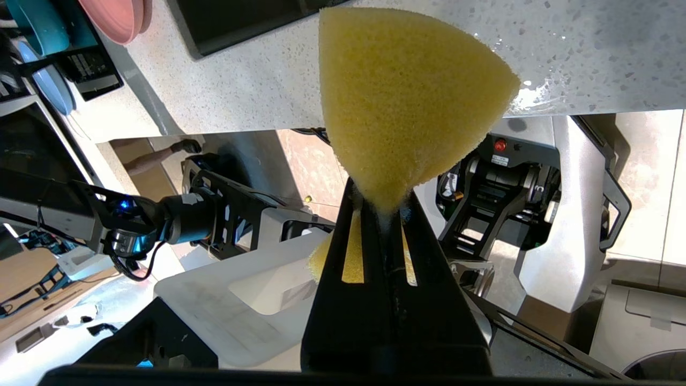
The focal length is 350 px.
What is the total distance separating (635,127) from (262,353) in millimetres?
1051

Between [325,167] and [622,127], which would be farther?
[325,167]

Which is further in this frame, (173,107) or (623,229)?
(623,229)

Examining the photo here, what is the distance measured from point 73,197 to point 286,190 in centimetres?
165.1

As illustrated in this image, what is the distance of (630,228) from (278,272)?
1.080 metres

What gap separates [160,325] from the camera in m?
0.273

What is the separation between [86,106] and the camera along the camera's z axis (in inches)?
34.79

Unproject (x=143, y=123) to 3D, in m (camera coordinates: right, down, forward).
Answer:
(-0.389, -0.138, 0.668)

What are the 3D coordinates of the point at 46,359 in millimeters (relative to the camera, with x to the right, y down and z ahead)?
(-2257, 1253, 2603)

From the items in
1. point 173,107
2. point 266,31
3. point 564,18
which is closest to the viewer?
point 564,18

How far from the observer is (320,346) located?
0.070 m

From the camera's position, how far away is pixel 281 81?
359 mm

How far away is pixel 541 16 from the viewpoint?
192 millimetres

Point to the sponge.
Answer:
(407,97)

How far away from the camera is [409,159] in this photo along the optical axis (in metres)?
0.094

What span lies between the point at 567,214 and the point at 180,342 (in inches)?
34.92

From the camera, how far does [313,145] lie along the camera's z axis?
1750 mm

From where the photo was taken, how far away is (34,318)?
2.689 metres
